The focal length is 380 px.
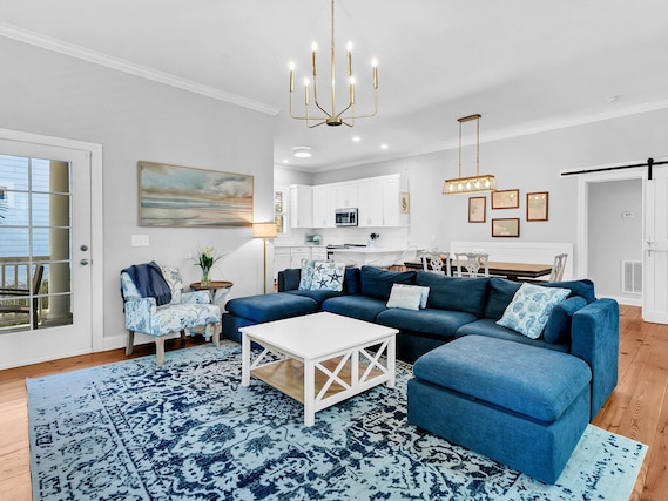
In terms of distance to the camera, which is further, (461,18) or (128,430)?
(461,18)

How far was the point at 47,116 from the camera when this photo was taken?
141 inches

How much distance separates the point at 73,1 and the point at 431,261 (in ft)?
14.3

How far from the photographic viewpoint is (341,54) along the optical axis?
3.65 meters

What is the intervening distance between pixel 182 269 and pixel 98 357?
1206 millimetres

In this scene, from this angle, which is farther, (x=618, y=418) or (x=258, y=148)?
(x=258, y=148)

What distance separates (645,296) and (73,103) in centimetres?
705

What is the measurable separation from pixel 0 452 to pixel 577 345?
11.2ft

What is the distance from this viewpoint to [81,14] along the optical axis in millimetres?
3080

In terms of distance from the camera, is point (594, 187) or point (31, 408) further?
point (594, 187)

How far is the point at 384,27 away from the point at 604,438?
3294 mm

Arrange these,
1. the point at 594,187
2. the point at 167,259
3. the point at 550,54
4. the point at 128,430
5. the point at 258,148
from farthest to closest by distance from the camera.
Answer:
the point at 594,187 > the point at 258,148 > the point at 167,259 > the point at 550,54 > the point at 128,430

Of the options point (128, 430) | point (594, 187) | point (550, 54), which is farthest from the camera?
point (594, 187)

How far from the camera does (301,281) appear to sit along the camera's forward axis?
4.86 m

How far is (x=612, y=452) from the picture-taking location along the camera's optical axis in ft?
6.65

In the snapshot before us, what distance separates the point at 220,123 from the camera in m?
4.75

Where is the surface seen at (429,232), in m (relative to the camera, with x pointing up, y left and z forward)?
(0.34, -1.85, 7.32)

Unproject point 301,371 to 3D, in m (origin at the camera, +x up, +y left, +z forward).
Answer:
(-0.92, 0.25, 2.92)

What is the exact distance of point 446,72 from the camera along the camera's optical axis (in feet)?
13.0

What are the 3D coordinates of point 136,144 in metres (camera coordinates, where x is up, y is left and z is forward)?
(1.12, 2.09, 4.12)

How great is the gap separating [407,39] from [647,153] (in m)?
3.83

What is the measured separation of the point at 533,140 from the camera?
232 inches

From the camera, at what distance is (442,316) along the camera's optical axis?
3.34 meters
